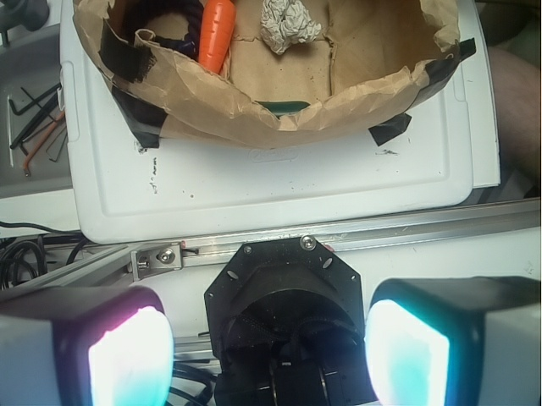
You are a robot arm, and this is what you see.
> I'm wondering how far the spot at pixel <170, 266> is from the spot at pixel <248, 156>. Use cm. Just the number.
13.6
> the depth at the spot at pixel <170, 266>? Use cm. Just the number.
28.1
> Distance between the spot at pixel <366, 271> and the spot at pixel <435, 271> please
Use cm. Just the number.
7.7
